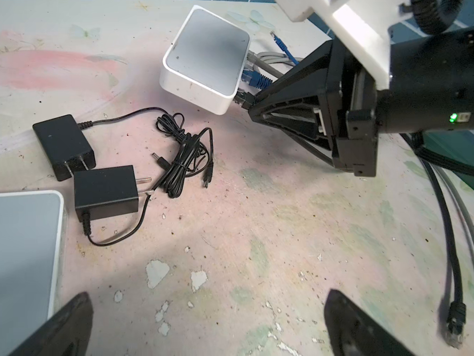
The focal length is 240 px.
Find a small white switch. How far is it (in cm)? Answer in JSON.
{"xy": [203, 58], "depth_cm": 22.1}
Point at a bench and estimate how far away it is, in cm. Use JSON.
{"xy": [261, 233], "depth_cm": 24.0}
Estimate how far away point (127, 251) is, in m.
0.200
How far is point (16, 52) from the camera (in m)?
0.300
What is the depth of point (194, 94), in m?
0.215
